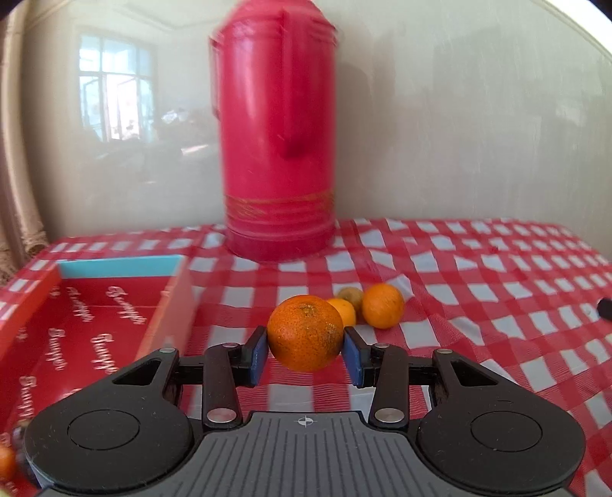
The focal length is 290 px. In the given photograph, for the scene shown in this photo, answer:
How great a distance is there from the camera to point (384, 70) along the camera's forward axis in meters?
0.370

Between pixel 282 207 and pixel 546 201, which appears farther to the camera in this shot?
pixel 546 201

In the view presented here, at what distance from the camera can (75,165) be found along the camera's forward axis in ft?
1.333

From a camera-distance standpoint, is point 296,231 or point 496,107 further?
point 496,107

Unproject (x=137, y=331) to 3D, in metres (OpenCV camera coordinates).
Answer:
(-0.159, 0.064, 0.232)

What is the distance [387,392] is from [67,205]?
2.192 feet

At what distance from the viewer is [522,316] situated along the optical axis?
24.2cm

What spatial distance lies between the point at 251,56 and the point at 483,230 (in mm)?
447

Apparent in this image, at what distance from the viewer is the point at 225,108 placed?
0.279m

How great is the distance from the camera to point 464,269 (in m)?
0.323

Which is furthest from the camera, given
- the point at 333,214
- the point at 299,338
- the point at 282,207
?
the point at 333,214

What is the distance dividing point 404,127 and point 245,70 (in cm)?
28.7

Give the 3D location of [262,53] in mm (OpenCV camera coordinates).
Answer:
(-43, -210, 226)

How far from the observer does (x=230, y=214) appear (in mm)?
350

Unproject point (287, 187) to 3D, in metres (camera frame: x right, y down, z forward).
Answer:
(-0.020, -0.084, 0.308)

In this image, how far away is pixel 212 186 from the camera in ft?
1.491

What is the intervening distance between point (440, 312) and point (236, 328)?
0.633ft

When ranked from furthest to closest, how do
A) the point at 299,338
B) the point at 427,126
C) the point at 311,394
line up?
the point at 427,126
the point at 311,394
the point at 299,338

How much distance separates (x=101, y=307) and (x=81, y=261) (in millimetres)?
56

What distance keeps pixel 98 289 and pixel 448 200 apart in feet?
1.844

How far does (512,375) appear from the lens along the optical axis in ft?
0.596

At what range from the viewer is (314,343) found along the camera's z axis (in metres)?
0.123

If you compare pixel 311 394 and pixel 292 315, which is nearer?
pixel 292 315
